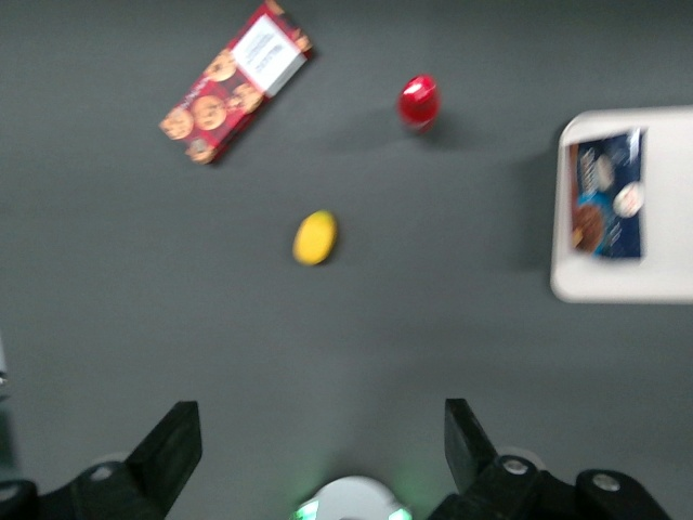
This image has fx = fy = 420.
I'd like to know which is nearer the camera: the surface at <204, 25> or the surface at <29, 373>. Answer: the surface at <204, 25>
